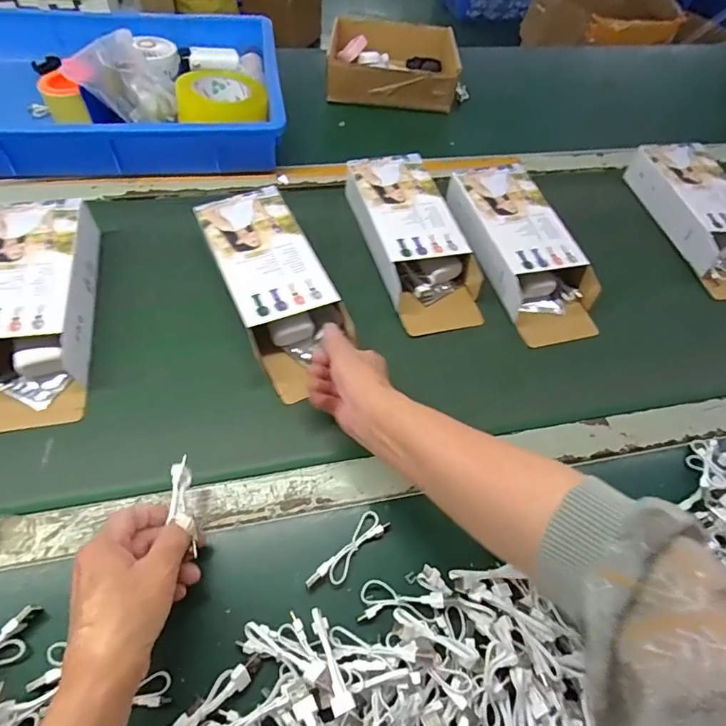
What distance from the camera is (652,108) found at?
1.369 m

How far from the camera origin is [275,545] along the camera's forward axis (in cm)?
40.1

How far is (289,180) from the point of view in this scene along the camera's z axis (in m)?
0.664

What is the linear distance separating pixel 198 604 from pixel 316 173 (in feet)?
1.764

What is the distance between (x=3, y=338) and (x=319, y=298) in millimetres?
289

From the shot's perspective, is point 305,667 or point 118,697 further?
point 305,667

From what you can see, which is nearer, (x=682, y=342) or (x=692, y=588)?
(x=692, y=588)

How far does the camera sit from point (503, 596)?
380 millimetres

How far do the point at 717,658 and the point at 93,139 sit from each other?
72.6 centimetres

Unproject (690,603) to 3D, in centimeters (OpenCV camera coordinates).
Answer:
(16.1, 11.8, 24.0)

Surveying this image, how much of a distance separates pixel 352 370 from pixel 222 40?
0.707 m

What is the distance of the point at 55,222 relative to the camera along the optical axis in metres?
0.519

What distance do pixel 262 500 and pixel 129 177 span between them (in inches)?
18.82

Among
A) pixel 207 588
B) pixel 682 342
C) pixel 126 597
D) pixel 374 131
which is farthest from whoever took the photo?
pixel 374 131

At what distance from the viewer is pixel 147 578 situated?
297 mm

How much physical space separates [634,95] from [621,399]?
1.106 meters

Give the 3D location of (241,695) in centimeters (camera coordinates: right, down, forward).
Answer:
(-8.4, 23.1, 33.9)

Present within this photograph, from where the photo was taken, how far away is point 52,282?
0.474 metres

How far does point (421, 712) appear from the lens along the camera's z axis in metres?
0.332

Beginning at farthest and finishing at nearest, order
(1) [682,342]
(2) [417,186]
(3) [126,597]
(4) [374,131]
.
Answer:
(4) [374,131]
(1) [682,342]
(2) [417,186]
(3) [126,597]

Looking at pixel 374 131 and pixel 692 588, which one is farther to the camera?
pixel 374 131

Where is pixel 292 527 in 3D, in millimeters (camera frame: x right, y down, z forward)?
(-60, 138, 411)

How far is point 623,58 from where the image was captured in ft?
4.561
